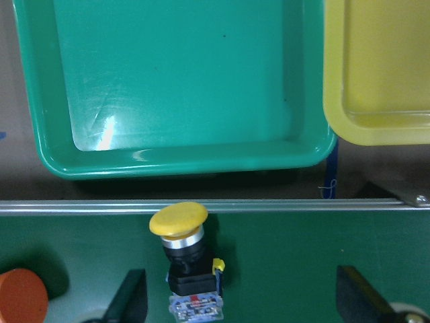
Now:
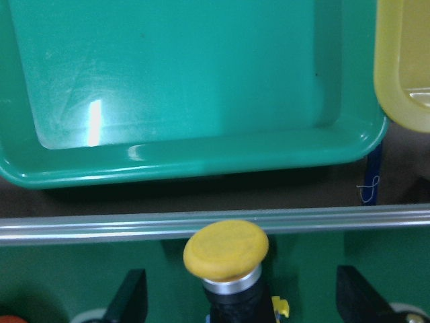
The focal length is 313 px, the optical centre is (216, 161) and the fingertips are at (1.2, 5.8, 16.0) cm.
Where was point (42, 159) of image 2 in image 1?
[76, 157]
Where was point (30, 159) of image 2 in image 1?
[67, 157]
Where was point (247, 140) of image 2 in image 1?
[232, 148]
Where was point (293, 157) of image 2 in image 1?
[264, 161]
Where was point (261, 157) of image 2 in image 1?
[240, 161]
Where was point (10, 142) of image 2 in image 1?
[54, 144]
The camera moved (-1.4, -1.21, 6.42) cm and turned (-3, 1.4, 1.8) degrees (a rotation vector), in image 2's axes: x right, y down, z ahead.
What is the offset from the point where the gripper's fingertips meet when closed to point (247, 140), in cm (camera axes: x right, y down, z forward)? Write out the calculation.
Match in image 1: (232, 148)
Lens distortion: small
Corrected for the turn = (232, 148) rotated by (3, -1.4, -1.8) degrees = (224, 131)
Shift in x = 224 - 247 = -23 px
Pixels from centre = 224 - 216 = 8 px
Depth = (focal length * move right - pixels from centre * move ahead) / shift = (313 * (-1.4) - 8 * 6.42) / (-23) = (-438.2 - 51.36) / (-23) = -489.56 / (-23) = 21.3 cm
Right of the camera = (x - centre x) * depth / focal length = (247 - 216) * 21.3 / 313 = 2.1 cm
Down from the camera = (y - centre y) * depth / focal length = (140 - 161) * 21.3 / 313 = -1.4 cm
From the fingertips = (right, down, depth) - fingertips = (2.1, -1.4, 21.3) - (1.2, 5.8, 16.0) = (0.9, -7.2, 5.3) cm
Between the fingers? no
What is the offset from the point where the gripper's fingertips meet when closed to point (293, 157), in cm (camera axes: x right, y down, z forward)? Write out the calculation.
Match in image 1: (264, 161)
Lens distortion: small
Corrected for the turn = (264, 161) rotated by (3, -1.4, -1.8) degrees = (256, 143)
Shift in x = 256 - 293 = -37 px
Pixels from centre = 256 - 216 = 40 px
Depth = (focal length * move right - pixels from centre * move ahead) / shift = (313 * (-1.4) - 40 * 6.42) / (-37) = (-438.2 - 256.8) / (-37) = -695 / (-37) = 18.8 cm
Right of the camera = (x - centre x) * depth / focal length = (293 - 216) * 18.8 / 313 = 4.6 cm
Down from the camera = (y - centre y) * depth / focal length = (157 - 161) * 18.8 / 313 = -0.2 cm
From the fingertips = (right, down, depth) - fingertips = (4.6, -0.2, 18.8) - (1.2, 5.8, 16.0) = (3.4, -6.0, 2.8) cm
Between the fingers? no
